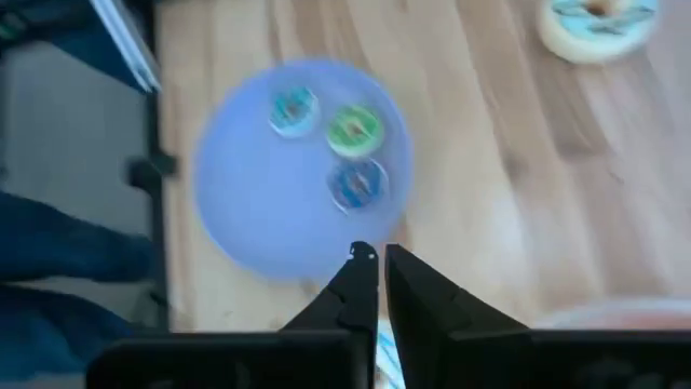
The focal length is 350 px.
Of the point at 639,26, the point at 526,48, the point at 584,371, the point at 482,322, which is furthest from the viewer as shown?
the point at 526,48

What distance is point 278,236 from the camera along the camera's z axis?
312 mm

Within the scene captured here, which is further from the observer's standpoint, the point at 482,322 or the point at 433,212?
the point at 433,212

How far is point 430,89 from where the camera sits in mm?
319

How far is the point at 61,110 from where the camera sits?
0.41 metres

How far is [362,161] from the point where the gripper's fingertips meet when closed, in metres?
0.19

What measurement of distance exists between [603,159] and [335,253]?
0.744 feet

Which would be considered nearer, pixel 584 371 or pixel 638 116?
pixel 584 371

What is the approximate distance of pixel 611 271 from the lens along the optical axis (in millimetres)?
259

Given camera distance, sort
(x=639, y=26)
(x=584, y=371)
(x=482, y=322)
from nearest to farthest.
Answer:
(x=584, y=371)
(x=482, y=322)
(x=639, y=26)

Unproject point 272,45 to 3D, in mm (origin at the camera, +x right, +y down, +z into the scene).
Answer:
(-77, -158, 365)

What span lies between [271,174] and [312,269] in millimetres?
99

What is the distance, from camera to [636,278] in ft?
0.84

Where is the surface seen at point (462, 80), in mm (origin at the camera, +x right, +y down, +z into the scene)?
(104, -105, 314)

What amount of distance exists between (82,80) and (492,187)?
467 mm

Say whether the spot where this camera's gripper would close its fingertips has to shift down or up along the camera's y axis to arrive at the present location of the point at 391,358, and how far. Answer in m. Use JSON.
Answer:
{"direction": "down", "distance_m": 0.097}

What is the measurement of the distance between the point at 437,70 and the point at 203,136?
8.91 inches

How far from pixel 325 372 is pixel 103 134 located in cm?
44.9

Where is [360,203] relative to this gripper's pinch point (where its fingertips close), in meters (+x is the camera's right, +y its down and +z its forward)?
(0.001, -0.013, 0.181)

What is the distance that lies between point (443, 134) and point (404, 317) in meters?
0.25

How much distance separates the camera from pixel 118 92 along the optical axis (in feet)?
1.29

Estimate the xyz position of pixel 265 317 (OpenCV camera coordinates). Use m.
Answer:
(-0.071, 0.105, 0.308)

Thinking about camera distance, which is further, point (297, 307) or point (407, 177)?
point (297, 307)

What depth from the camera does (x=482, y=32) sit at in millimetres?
319

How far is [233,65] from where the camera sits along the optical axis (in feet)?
1.21

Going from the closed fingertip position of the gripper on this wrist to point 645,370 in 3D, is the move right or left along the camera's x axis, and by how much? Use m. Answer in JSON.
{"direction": "right", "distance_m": 0.020}

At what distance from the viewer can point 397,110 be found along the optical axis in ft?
0.96
